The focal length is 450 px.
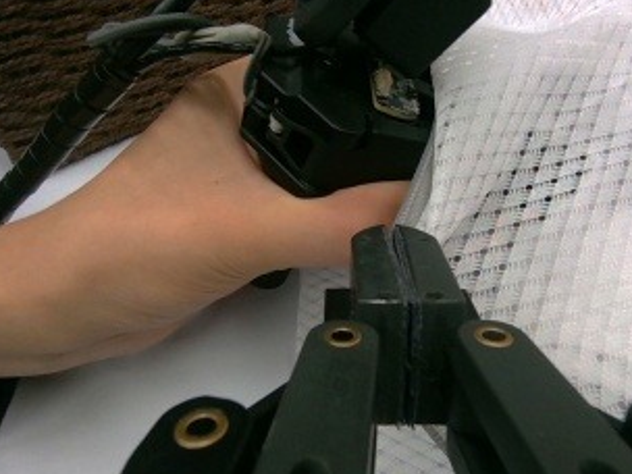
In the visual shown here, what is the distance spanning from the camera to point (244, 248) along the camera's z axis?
131 mm

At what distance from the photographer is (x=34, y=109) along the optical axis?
0.273 m

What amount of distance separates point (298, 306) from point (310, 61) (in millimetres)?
120

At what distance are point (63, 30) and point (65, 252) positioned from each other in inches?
7.21

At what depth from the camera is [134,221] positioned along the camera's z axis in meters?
0.133

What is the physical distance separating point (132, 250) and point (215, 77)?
0.064 metres

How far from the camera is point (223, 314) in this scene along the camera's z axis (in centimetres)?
21.6

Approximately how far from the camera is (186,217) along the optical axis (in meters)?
0.132

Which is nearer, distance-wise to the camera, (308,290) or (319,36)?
(319,36)

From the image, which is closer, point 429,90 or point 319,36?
point 319,36

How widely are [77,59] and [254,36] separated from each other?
0.193 metres

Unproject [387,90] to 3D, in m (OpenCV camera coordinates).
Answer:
(0.021, -0.042, 0.127)

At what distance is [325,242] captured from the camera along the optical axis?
12.7cm

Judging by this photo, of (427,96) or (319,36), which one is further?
(427,96)

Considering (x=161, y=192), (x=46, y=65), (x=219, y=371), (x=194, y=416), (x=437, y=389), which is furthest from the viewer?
(x=46, y=65)

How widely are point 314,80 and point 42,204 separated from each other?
23.2 centimetres

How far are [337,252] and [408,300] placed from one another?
0.052 m

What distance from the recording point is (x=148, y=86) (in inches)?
11.78

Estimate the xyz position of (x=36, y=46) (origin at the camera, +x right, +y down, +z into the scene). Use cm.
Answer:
(-15.1, -10.3, 25.5)

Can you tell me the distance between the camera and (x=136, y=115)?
30.7 cm

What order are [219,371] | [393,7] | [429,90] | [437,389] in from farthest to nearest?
1. [219,371]
2. [429,90]
3. [393,7]
4. [437,389]

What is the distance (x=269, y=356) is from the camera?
199 mm

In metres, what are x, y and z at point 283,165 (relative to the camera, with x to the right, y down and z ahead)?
(-0.009, -0.020, 0.129)
